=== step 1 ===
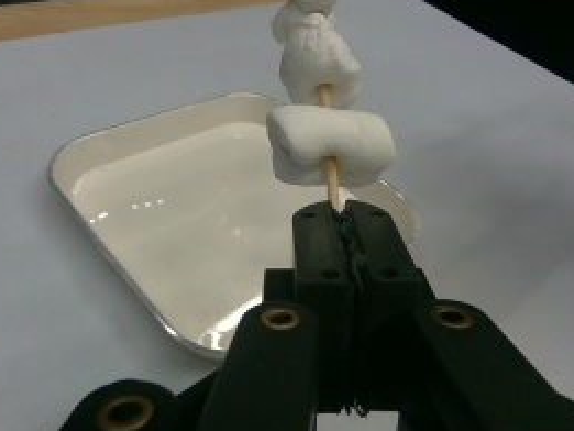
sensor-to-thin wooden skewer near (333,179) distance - 99 mm
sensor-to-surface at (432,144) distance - 346 mm
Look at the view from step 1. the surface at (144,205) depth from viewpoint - 249 mm
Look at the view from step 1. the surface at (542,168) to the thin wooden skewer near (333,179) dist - 312 mm
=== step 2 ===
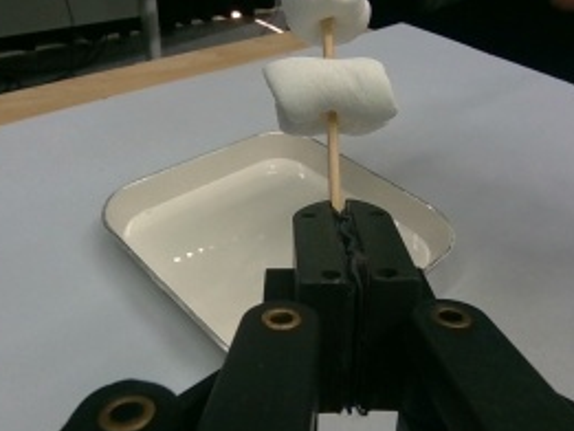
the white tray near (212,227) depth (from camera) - 274 mm
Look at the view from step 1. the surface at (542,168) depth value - 352 mm
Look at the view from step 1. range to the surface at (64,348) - 189 mm
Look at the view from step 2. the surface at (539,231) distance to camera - 295 mm
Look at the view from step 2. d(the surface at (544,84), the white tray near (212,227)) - 395 mm
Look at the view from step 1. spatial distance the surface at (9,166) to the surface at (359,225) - 226 mm
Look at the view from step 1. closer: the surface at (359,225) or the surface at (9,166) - The surface at (359,225)
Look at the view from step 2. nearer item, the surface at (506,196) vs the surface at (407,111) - The surface at (506,196)
